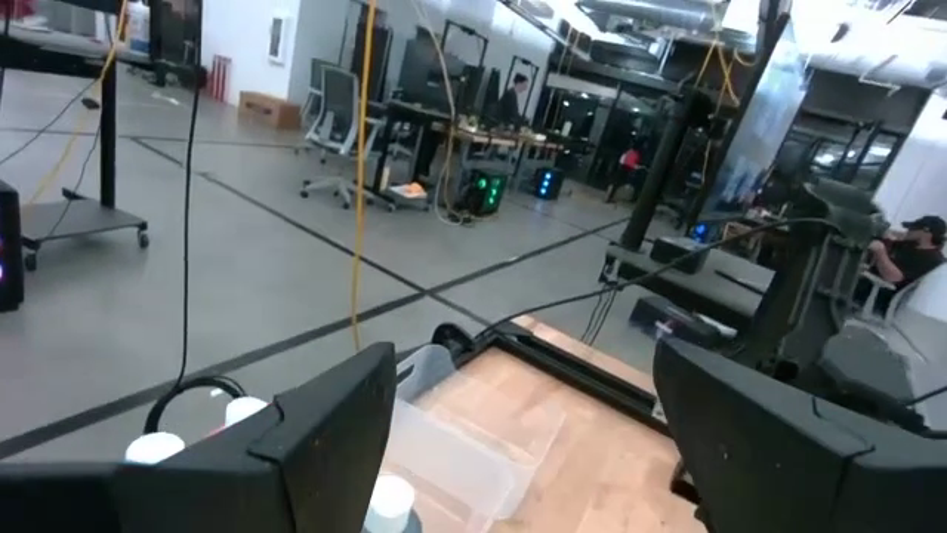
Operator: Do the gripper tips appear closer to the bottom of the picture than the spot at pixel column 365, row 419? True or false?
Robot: false
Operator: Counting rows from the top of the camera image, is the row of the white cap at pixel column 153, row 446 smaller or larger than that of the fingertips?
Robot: larger
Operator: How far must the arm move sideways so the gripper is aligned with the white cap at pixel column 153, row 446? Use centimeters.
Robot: left: 19.5 centimeters
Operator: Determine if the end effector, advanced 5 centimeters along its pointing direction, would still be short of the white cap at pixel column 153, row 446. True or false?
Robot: true
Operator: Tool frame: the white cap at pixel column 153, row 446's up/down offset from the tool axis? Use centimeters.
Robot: down: 13.0 centimeters
